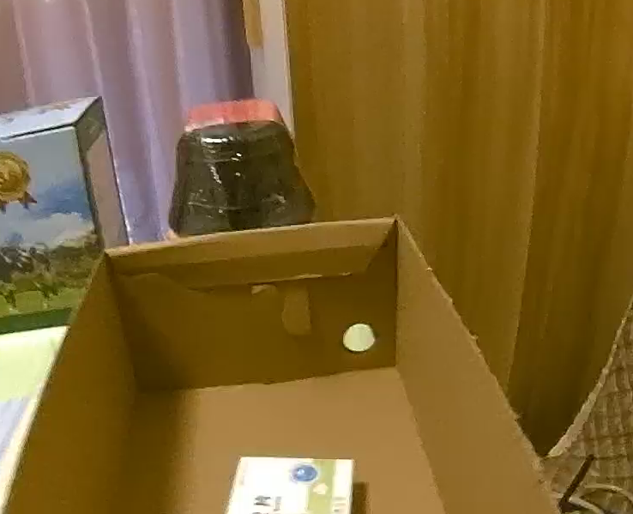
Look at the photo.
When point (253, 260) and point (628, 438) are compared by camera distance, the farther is point (628, 438).
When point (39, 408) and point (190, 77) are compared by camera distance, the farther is point (190, 77).
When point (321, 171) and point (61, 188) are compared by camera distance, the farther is point (321, 171).
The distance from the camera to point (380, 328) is 50cm.
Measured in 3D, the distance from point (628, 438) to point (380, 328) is 49cm.
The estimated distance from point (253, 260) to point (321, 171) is 33cm.
